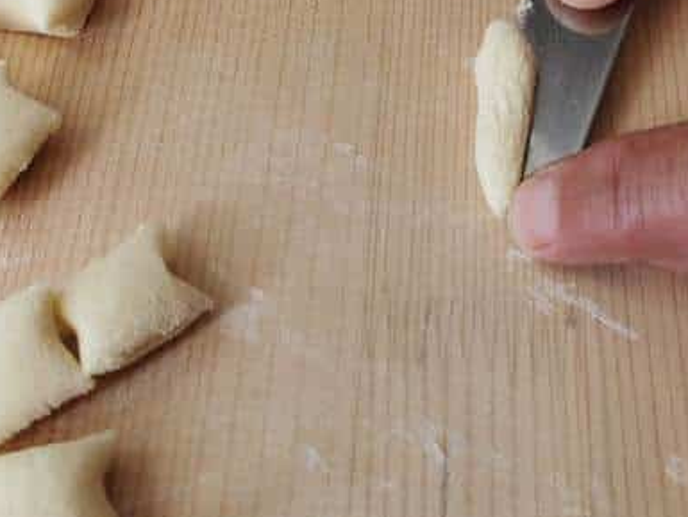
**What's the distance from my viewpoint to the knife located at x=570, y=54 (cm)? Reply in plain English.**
The knife located at x=570, y=54 appears at a camera distance of 27.5 cm.

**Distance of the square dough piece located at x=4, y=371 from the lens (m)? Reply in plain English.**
The square dough piece located at x=4, y=371 lies at roughly 0.253 m from the camera.

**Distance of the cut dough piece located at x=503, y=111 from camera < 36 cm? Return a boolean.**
true

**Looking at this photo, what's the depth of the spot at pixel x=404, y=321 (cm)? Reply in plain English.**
From the viewpoint of this photo, the spot at pixel x=404, y=321 is 26.1 cm away.

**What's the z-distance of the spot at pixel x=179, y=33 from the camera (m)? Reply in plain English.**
From the viewpoint of this photo, the spot at pixel x=179, y=33 is 0.292 m away.

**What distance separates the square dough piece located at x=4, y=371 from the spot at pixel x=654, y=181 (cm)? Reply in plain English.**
The Euclidean distance from the square dough piece located at x=4, y=371 to the spot at pixel x=654, y=181 measures 9.4 cm.

